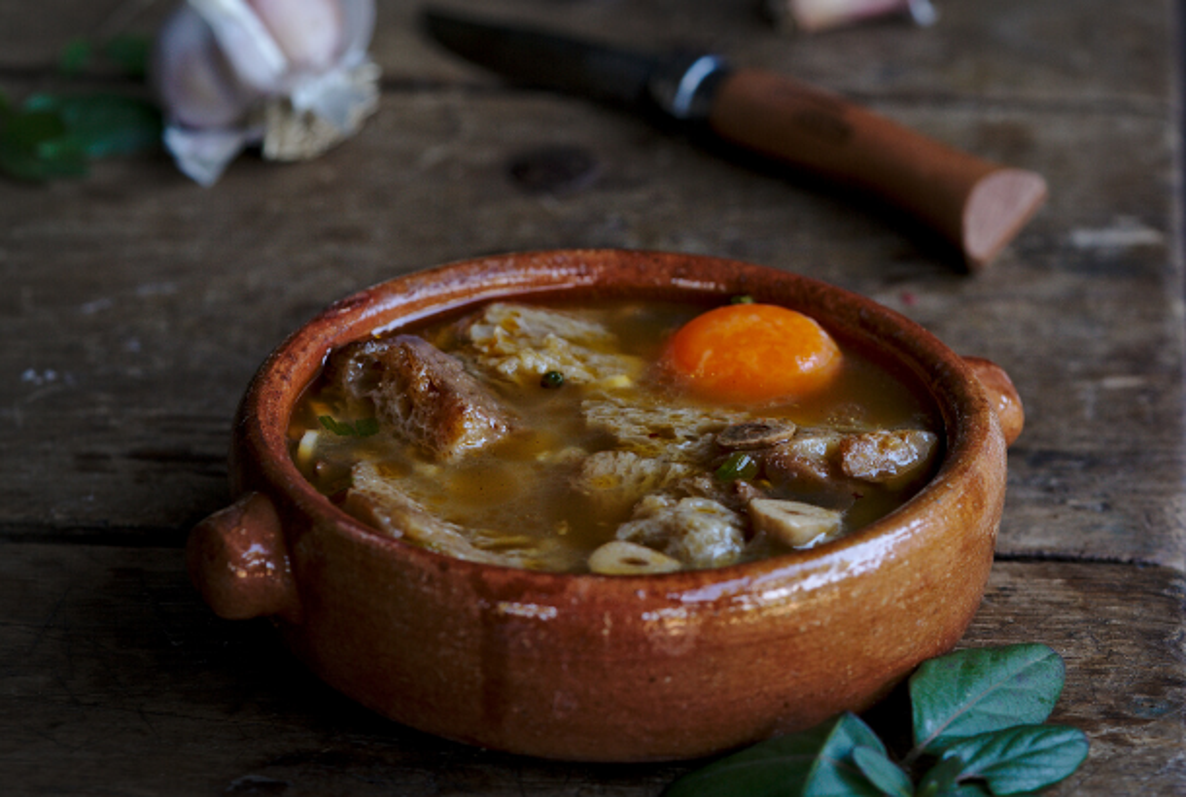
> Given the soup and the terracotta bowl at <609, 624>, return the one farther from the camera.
soup
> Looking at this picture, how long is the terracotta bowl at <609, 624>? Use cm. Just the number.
15.3
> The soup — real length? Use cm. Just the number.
13.8
